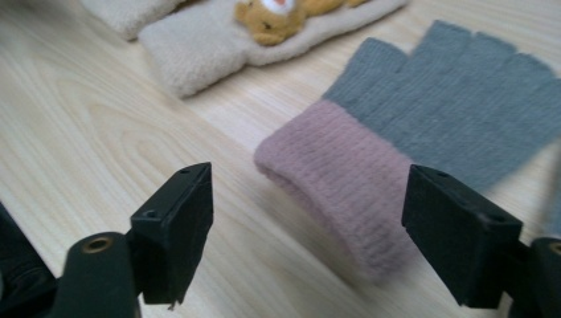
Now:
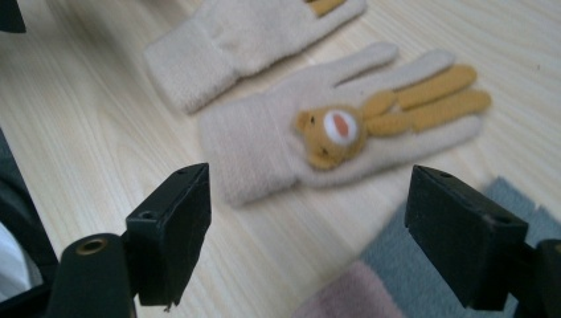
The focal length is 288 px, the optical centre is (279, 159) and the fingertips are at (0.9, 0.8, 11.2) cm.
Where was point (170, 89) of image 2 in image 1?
[107, 16]
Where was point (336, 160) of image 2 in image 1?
[281, 35]
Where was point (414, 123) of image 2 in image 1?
out of view
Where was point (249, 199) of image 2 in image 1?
[200, 82]
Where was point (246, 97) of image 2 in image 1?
[186, 9]
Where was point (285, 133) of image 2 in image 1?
[227, 26]
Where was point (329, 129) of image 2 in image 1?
[267, 1]
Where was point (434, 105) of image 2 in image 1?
out of view
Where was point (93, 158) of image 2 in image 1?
[30, 96]
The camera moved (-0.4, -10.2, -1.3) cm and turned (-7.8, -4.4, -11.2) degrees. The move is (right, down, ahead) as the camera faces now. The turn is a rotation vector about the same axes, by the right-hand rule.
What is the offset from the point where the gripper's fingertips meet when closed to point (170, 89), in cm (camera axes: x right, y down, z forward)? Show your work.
In image 1: (107, 16)
Lens distortion: small
With the camera's turn undone = (107, 16) rotated by (7.8, 4.4, 11.2) degrees = (158, -61)
Shift in y = -61 - 89 = -150 px
Pixels from centre = -61 - 159 = -220 px
Depth = (focal length × move down - pixels from centre × move ahead) / shift = (288 × (-10.2) - (-220) × (-1.3)) / (-150) = (-2937.6 - 286) / (-150) = -3223.6 / (-150) = 21.5 cm
Right of the camera = (x - centre x) × depth / focal length = (170 - 279) × 21.5 / 288 = -8.1 cm
Down from the camera = (y - centre y) × depth / focal length = (89 - 159) × 21.5 / 288 = -5.2 cm
From the fingertips = (right, down, depth) - fingertips = (-8.1, -5.2, 21.5) - (0.9, 0.8, 11.2) = (-9.0, -6.0, 10.3) cm
Between the fingers? no
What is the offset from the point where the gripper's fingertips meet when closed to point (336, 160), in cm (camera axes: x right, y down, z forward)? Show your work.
In image 1: (281, 35)
Lens distortion: small
With the camera's turn undone = (281, 35) rotated by (7.8, 4.4, 11.2) degrees = (334, -10)
Shift in y = -10 - 160 = -170 px
Pixels from centre = -10 - 159 = -169 px
Depth = (focal length × move down - pixels from centre × move ahead) / shift = (288 × (-10.2) - (-169) × (-1.3)) / (-170) = (-2937.6 - 219.7) / (-170) = -3157.3 / (-170) = 18.6 cm
Right of the camera = (x - centre x) × depth / focal length = (336 - 279) × 18.6 / 288 = 3.7 cm
Down from the camera = (y - centre y) × depth / focal length = (160 - 159) × 18.6 / 288 = 0.1 cm
From the fingertips = (right, down, depth) - fingertips = (3.7, 0.1, 18.6) - (0.9, 0.8, 11.2) = (2.8, -0.7, 7.4) cm
Between the fingers? no
